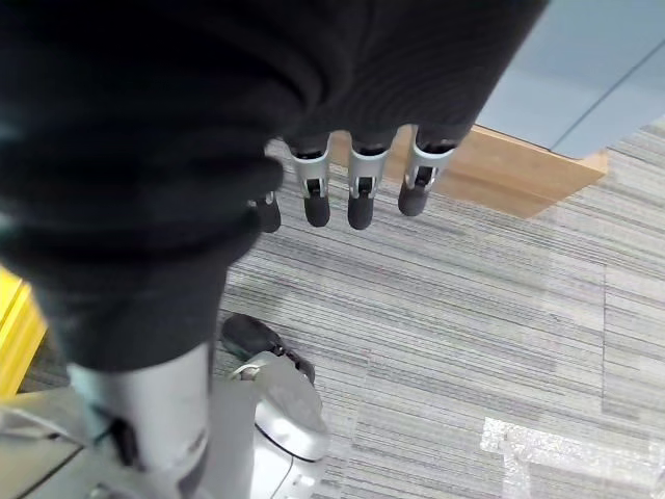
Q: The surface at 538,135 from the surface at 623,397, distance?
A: 0.552m or so.
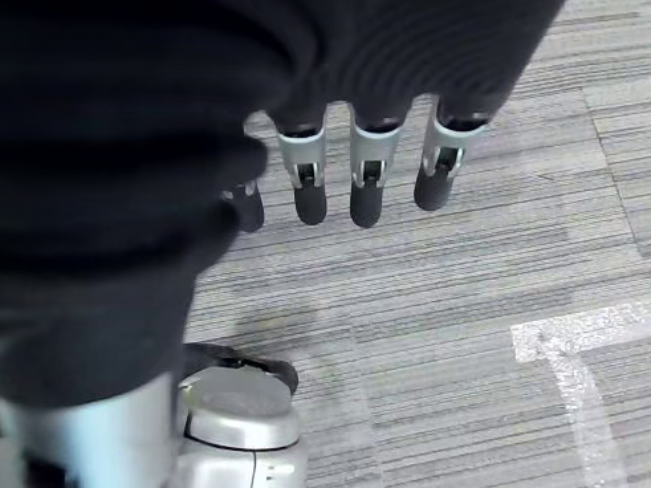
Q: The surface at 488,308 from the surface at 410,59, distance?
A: 0.598m or so.
